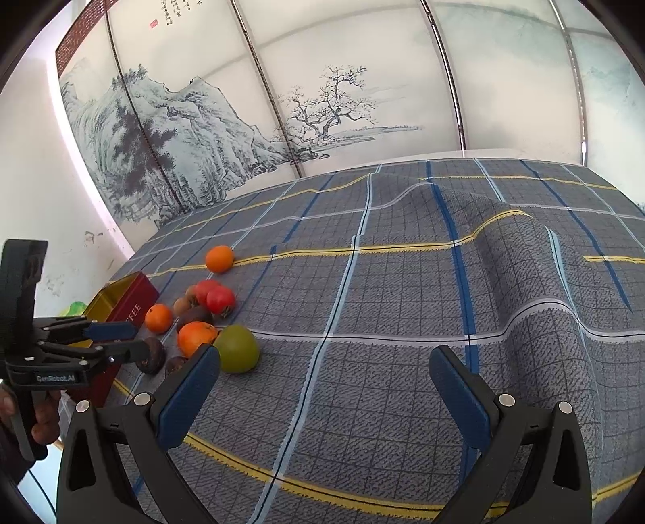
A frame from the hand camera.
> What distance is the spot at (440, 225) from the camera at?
~24.0 cm
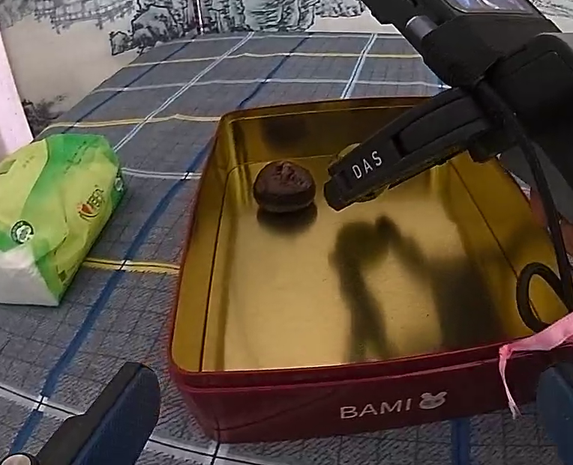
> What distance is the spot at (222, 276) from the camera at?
~27.4 cm
